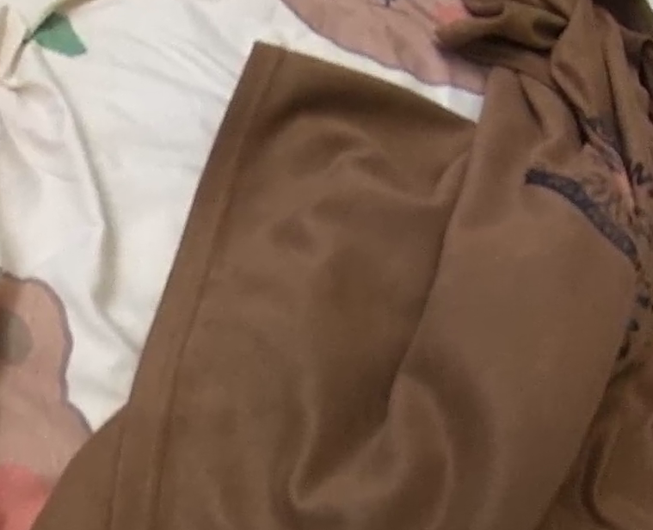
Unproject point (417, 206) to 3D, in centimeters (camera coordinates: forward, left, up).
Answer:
(30.5, -4.5, 2.9)

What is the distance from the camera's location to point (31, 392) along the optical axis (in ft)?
0.774

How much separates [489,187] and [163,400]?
7.62 inches

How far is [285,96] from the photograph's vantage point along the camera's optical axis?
1.084 feet

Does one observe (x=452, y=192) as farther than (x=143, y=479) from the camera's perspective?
Yes

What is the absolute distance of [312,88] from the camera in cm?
33.8

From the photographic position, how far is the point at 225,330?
256mm

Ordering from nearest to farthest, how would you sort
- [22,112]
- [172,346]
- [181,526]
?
[181,526] → [172,346] → [22,112]

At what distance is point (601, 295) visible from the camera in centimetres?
25.1

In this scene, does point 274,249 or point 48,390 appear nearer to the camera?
point 48,390

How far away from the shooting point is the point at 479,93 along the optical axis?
1.342 ft

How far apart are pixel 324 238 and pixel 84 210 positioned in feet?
0.369

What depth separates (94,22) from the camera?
341mm

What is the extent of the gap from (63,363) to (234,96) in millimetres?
162

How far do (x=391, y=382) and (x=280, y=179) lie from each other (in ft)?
0.385

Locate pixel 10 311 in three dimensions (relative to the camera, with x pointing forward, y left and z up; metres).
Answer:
(0.249, 0.136, -0.017)

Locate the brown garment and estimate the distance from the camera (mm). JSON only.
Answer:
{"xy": [329, 325], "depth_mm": 260}

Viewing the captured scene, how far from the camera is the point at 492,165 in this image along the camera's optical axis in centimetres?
33.1
